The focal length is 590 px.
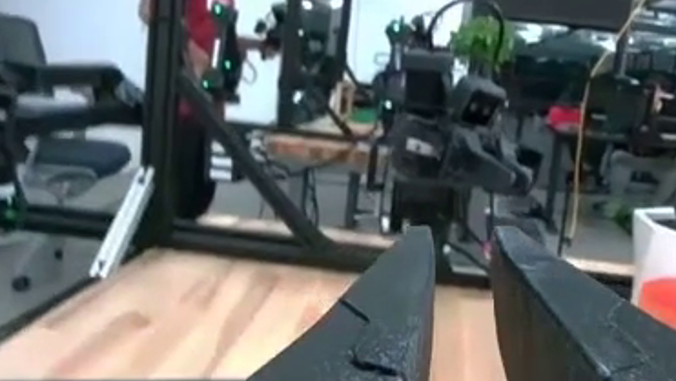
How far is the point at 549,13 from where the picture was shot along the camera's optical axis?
4.403 meters

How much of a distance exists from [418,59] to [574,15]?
4.294m

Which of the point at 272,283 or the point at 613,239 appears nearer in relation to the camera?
the point at 272,283

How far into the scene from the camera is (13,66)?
836 millimetres

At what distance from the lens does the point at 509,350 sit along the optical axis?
93 millimetres

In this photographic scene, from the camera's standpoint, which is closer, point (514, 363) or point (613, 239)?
point (514, 363)

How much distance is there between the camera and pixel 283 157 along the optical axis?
1.943 meters

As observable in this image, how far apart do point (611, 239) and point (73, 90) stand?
13.843ft

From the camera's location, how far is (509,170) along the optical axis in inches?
23.04

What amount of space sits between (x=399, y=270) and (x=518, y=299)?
0.018 meters

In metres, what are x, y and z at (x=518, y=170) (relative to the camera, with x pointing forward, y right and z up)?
(0.587, 0.186, 0.020)

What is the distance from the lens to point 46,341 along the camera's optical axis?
0.567 metres

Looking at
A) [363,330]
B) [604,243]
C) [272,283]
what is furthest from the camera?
[604,243]

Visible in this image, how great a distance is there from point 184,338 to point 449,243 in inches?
13.82

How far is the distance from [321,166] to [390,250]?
71.79 inches

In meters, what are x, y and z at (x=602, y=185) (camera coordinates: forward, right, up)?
(5.009, 2.359, 0.042)

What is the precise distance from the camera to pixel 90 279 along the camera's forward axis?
2.332ft

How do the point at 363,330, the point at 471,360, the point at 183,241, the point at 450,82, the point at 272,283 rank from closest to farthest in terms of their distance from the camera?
the point at 363,330
the point at 471,360
the point at 450,82
the point at 272,283
the point at 183,241

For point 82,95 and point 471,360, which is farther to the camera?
point 82,95

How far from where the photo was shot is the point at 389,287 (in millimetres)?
80

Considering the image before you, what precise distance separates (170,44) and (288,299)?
1.229ft

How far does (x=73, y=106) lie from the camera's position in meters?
0.871

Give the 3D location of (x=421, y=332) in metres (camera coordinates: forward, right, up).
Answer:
(0.073, 0.011, -0.017)
